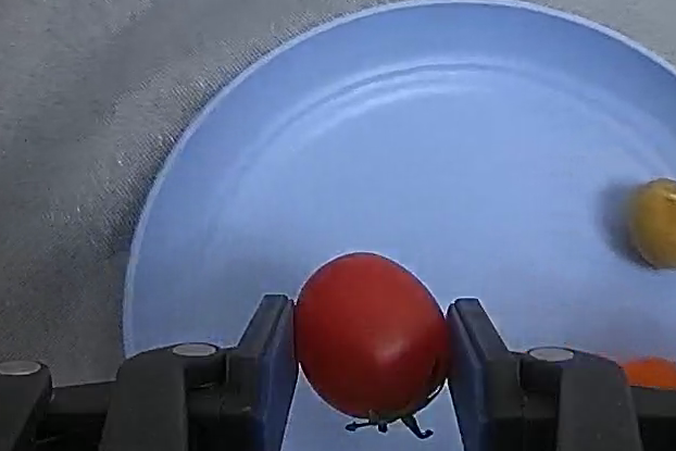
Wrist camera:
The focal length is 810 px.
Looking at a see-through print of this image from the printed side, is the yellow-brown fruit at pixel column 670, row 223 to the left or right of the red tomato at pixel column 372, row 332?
Right.
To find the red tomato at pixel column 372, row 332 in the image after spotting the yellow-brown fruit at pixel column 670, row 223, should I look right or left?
Left.
